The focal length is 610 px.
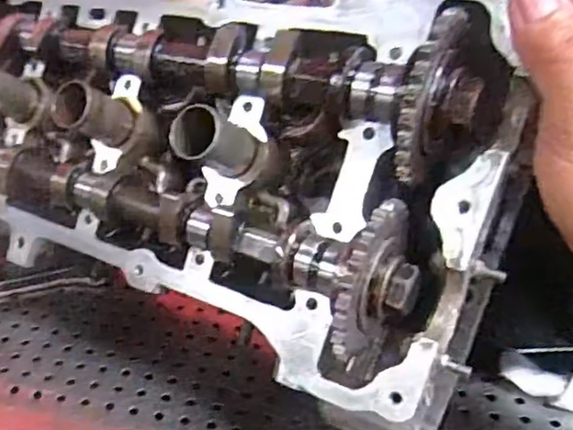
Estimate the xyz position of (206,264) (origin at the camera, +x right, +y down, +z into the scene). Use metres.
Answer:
(-0.045, 0.027, 0.329)

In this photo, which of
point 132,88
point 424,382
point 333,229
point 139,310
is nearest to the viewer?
point 424,382

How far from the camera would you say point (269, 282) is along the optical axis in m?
0.305

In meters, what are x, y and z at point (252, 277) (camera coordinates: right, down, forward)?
(-0.019, 0.032, 0.309)

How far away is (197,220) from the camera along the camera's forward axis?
322 mm

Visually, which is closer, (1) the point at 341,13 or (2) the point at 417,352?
(2) the point at 417,352

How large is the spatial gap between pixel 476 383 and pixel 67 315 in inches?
11.29

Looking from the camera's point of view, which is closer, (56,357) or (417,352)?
(417,352)

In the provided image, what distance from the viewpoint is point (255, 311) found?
12.28 inches

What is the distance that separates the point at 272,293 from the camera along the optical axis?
307 millimetres

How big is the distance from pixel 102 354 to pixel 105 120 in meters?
0.164

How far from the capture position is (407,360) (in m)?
0.282

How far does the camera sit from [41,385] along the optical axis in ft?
1.217

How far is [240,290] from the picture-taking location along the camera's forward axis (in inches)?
12.46

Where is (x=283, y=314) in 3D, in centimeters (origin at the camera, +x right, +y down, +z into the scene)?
(-0.3, 5.1, 30.7)

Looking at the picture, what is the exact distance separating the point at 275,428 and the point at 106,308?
0.546 ft

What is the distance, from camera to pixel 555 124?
0.277 m

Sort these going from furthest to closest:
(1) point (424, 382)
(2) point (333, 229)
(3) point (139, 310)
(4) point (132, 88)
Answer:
(3) point (139, 310) > (4) point (132, 88) > (2) point (333, 229) > (1) point (424, 382)

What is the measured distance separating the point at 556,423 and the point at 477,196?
0.181 meters

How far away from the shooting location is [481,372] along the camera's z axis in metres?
0.412

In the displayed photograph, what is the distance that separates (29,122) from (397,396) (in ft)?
0.952

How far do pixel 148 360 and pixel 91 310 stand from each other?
76 mm

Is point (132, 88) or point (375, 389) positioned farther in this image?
point (132, 88)
